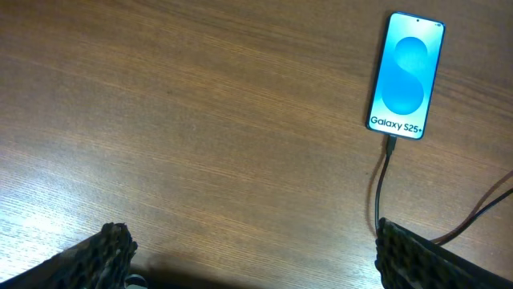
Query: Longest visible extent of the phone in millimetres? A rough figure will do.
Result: 157 mm
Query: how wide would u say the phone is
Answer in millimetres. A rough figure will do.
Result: 75 mm
